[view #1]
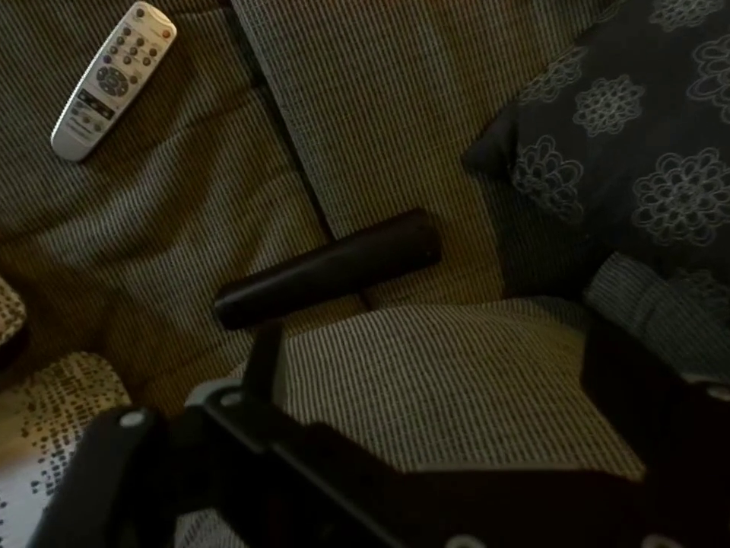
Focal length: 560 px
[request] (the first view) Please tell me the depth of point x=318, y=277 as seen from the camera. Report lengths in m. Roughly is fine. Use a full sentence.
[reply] The depth at point x=318, y=277 is 0.58 m.
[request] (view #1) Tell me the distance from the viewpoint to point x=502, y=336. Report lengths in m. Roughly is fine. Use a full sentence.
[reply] The distance from the camera to point x=502, y=336 is 0.46 m.
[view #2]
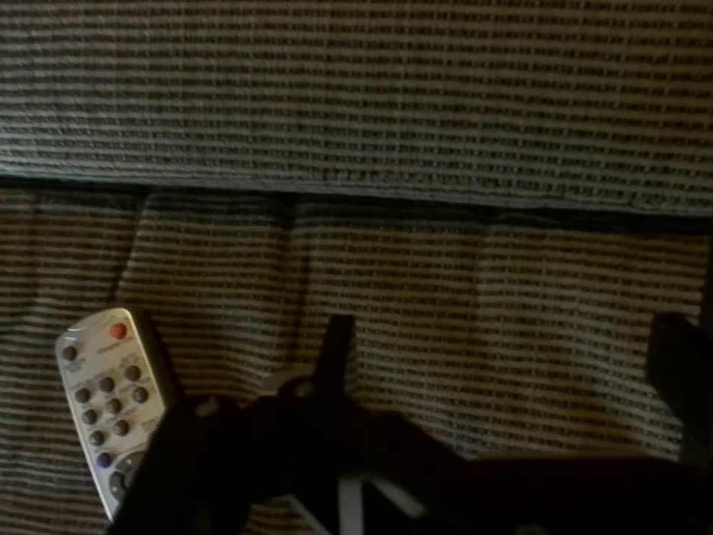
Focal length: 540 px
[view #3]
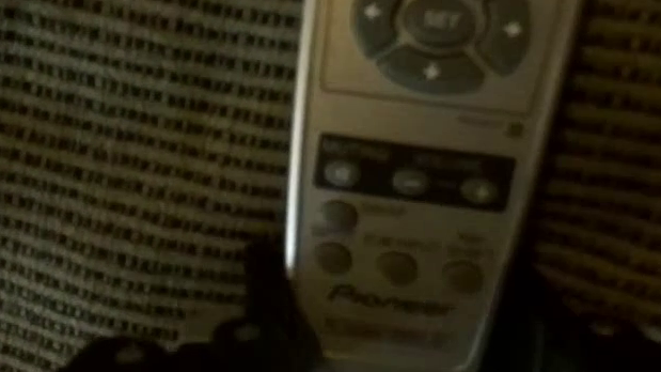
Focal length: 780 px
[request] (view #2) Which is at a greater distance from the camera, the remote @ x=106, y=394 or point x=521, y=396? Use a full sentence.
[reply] From the camera's viewpoint, the farther of the remote @ x=106, y=394 and point x=521, y=396 is the remote @ x=106, y=394.
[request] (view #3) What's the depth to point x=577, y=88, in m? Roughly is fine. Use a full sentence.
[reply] Point x=577, y=88 appears at a camera distance of 0.15 m.
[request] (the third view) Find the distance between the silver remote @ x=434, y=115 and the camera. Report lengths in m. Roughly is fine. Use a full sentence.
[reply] The camera sees the silver remote @ x=434, y=115 at a depth of 0.13 m.
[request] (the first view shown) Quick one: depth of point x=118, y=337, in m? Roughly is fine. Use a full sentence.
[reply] The depth at point x=118, y=337 is 0.59 m.
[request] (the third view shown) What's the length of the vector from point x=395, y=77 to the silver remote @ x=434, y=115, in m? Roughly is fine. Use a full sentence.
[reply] The actual distance between point x=395, y=77 and the silver remote @ x=434, y=115 is close to 0.01 m.
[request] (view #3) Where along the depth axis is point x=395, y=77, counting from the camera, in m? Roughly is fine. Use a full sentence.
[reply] Relative to the camera, point x=395, y=77 sits at a depth of 0.13 m.
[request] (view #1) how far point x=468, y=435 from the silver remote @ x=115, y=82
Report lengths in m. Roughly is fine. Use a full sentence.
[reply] The actual distance between point x=468, y=435 and the silver remote @ x=115, y=82 is close to 0.44 m.
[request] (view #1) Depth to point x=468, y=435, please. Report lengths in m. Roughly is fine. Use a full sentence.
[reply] The range from the camera to point x=468, y=435 is 0.37 m.
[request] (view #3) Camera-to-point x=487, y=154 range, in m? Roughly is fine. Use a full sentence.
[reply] From where the picture was taken, point x=487, y=154 is about 0.13 m away.
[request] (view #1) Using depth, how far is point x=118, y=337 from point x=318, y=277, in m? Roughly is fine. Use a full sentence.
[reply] Between point x=118, y=337 and point x=318, y=277, the distance is 0.23 m.
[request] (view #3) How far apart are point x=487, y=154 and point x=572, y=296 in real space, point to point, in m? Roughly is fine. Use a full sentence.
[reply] The estimated distance from point x=572, y=296 to point x=487, y=154 is 0.04 m.
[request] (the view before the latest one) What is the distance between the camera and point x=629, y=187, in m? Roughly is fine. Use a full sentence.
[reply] The range from the camera to point x=629, y=187 is 0.18 m.
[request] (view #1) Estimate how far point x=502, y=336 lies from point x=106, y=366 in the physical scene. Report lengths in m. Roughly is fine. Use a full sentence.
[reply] distance from point x=106, y=366 to point x=502, y=336 is roughly 0.41 m
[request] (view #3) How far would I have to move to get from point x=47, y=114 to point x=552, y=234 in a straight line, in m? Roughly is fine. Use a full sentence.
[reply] Measured point to point, point x=47, y=114 and point x=552, y=234 are 0.11 m apart.
